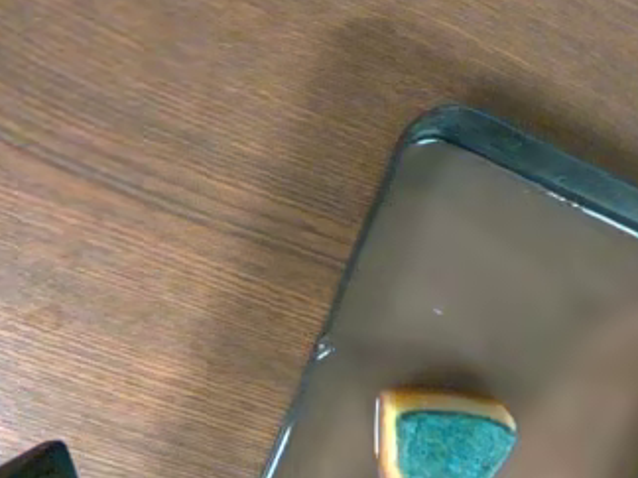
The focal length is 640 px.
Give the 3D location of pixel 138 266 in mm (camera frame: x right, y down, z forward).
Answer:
(-72, 11, 271)

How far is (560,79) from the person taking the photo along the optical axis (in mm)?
281

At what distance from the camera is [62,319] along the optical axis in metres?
0.269

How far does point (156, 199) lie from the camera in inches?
10.64

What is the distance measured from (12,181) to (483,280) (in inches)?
7.74

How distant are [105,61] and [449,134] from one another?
0.142 meters

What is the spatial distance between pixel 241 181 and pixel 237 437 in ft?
0.355

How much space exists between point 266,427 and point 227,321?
0.160 ft

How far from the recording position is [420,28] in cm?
27.6

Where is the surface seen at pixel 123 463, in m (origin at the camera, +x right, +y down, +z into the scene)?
(-0.080, 0.093, 0.273)

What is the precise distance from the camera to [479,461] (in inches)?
9.97

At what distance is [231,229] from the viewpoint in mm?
273

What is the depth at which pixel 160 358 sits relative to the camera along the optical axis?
0.895 ft

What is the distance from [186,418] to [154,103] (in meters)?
0.130

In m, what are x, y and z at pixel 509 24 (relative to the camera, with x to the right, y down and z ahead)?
(0.085, -0.096, 0.279)

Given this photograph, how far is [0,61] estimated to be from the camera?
26.4 centimetres

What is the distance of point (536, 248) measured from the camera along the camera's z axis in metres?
0.280

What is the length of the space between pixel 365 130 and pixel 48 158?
0.417 ft
